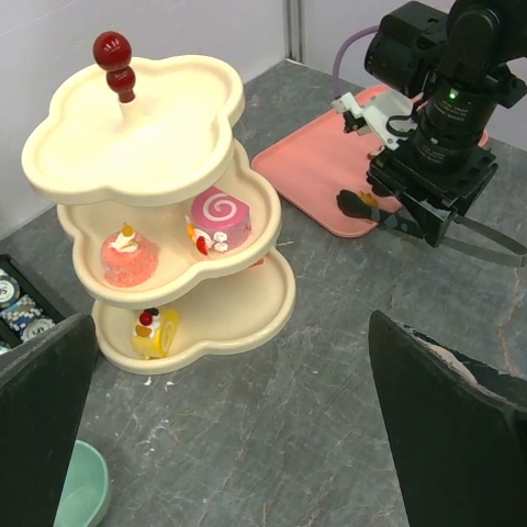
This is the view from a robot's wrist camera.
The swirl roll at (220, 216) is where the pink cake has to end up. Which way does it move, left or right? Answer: right
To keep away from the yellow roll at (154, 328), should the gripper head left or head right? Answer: right
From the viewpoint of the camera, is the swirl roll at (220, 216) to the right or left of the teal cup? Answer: right
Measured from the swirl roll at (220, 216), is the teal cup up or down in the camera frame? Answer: down
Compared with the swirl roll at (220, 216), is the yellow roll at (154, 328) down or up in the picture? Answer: down
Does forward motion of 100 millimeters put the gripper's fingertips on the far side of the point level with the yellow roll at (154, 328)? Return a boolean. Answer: false
